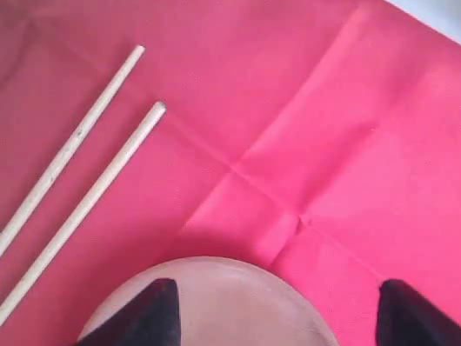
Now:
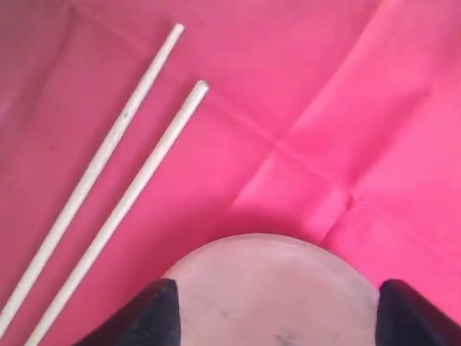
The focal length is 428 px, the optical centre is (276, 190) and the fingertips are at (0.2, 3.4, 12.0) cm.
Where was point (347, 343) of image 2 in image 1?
out of view
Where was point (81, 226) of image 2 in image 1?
[25, 242]
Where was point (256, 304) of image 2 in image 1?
[201, 328]
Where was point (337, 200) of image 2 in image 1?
[287, 224]
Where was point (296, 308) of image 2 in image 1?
[240, 331]
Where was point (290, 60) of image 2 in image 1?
[248, 86]
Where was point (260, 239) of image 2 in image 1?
[209, 262]
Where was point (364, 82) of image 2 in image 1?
[317, 111]
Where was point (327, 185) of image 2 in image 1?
[278, 209]
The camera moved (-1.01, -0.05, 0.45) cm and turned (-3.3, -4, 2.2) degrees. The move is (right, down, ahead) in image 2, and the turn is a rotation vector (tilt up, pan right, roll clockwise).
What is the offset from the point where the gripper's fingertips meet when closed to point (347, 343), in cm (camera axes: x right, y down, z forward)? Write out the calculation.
In image 1: out of view, so can't triangulate
Estimated depth ~ 22.0 cm
Right of the camera = (x - centre x) * depth / focal length = (347 - 276) * 22.0 / 428 = 3.6 cm
Down from the camera = (y - centre y) * depth / focal length = (343 - 190) * 22.0 / 428 = 7.9 cm
Offset = (right, down, depth) - fingertips = (3.6, 7.9, 22.0) - (0.2, 3.4, 12.0) = (3.4, 4.5, 10.0) cm
Between the fingers? no
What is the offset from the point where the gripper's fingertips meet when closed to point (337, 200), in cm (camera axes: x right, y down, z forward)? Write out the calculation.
In image 1: (287, 224)
Lens distortion: small
Corrected for the turn = (287, 224) rotated by (3.3, 4, -2.2) degrees = (318, 198)
Parallax in x = 318 - 337 = -19 px
Pixels from centre = 318 - 276 = 42 px
Depth = (focal length * move right - pixels from centre * move ahead) / parallax = (428 * (-1.01) - 42 * 0.45) / (-19) = (-432.28 - 18.9) / (-19) = -451.18 / (-19) = 23.7 cm
Right of the camera = (x - centre x) * depth / focal length = (337 - 276) * 23.7 / 428 = 3.4 cm
Down from the camera = (y - centre y) * depth / focal length = (200 - 190) * 23.7 / 428 = 0.6 cm
Offset = (right, down, depth) - fingertips = (3.4, 0.6, 23.7) - (0.2, 3.4, 12.0) = (3.2, -2.8, 11.7) cm
Between the fingers? no
